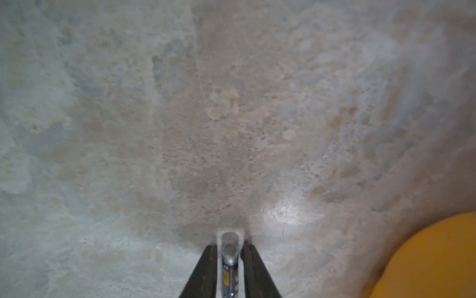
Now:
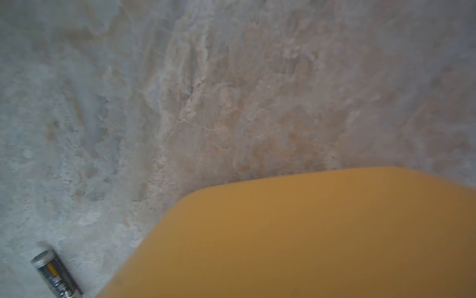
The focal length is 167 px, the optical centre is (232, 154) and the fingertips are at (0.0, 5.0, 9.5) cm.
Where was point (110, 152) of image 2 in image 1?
[390, 156]
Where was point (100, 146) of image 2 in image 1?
[384, 147]
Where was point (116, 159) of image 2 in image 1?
[390, 165]
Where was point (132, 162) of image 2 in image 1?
[405, 172]
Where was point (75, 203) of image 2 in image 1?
[303, 200]
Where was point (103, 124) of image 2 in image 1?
[407, 125]
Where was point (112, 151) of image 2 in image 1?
[393, 155]
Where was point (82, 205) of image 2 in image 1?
[310, 203]
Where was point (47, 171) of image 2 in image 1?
[299, 159]
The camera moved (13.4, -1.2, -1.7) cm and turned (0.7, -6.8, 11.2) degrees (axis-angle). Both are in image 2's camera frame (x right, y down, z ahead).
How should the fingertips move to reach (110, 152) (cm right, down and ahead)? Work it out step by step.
Match in image 1: (390, 156)
Lens distortion: small
Corrected for the turn = (390, 156) rotated by (-0.7, 6.8, -11.2) degrees = (429, 122)
Disparity in x = 429 - 110 = 319 px
Pixels from centre = 429 - 232 = 197 px
Depth = (focal length * move right - pixels from centre * move ahead) / disparity = (167 * 13.4 - 197 * (-1.7)) / 319 = (2237.8 - (-334.9)) / 319 = 2572.7 / 319 = 8.1 cm
Right of the camera = (x - centre x) * depth / focal length = (110 - 232) * 8.1 / 167 = -5.9 cm
Down from the camera = (y - centre y) * depth / focal length = (152 - 154) * 8.1 / 167 = -0.1 cm
Offset = (right, down, depth) - fingertips = (-5.9, -0.1, 8.1) - (0.0, 5.0, 9.5) = (-5.9, -5.1, -1.4) cm
Would the fingertips close on that exact spot? no
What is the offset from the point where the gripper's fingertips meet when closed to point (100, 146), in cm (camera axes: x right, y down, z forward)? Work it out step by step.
Match in image 1: (384, 147)
Lens distortion: small
Corrected for the turn = (384, 147) rotated by (-0.7, 6.8, -11.2) degrees = (420, 113)
Disparity in x = 420 - 100 = 320 px
Pixels from centre = 420 - 232 = 188 px
Depth = (focal length * move right - pixels from centre * move ahead) / disparity = (167 * 13.4 - 188 * (-1.7)) / 320 = (2237.8 - (-319.6)) / 320 = 2557.4 / 320 = 8.0 cm
Right of the camera = (x - centre x) * depth / focal length = (100 - 232) * 8.0 / 167 = -6.3 cm
Down from the camera = (y - centre y) * depth / focal length = (146 - 154) * 8.0 / 167 = -0.4 cm
Offset = (right, down, depth) - fingertips = (-6.3, -0.4, 8.0) - (0.0, 5.0, 9.5) = (-6.3, -5.4, -1.5) cm
Would the fingertips close on that exact spot? no
